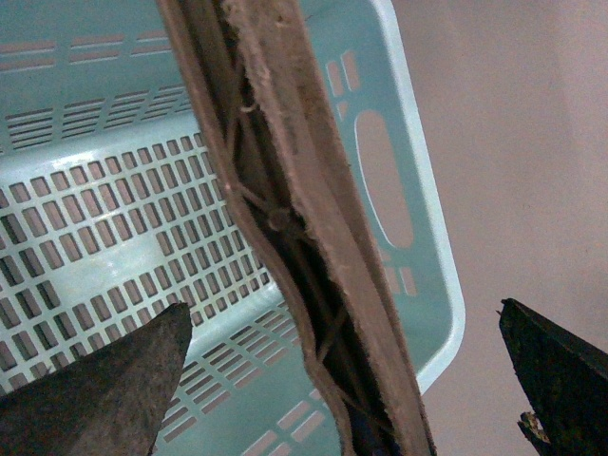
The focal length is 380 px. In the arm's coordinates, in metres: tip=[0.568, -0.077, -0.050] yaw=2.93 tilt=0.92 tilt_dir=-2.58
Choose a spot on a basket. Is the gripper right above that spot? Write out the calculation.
Basket: pixel (119, 230)
Going straight down, the gripper lands at: (74, 271)
Error right in the picture ≈ 0.031 m
Error up in the picture ≈ 0.033 m
Picture right, in the arm's axes = (cos(yaw), sin(yaw)) = (cos(2.93), sin(2.93)) = (-0.978, 0.210)
Picture up, in the arm's axes = (-sin(yaw), cos(yaw)) = (-0.210, -0.978)
Move = error right · picture right + error up · picture up = 0.031 · (-0.978, 0.210) + 0.033 · (-0.210, -0.978) = (-0.037, -0.026) m
Goal = tip + move = (0.568, -0.077) + (-0.037, -0.026) = (0.531, -0.103) m
Length of the move = √((-0.037)² + (-0.026)²) = 0.045 m
Lined up (within 0.02 m)? 0.045 ≥ 0.02, so no
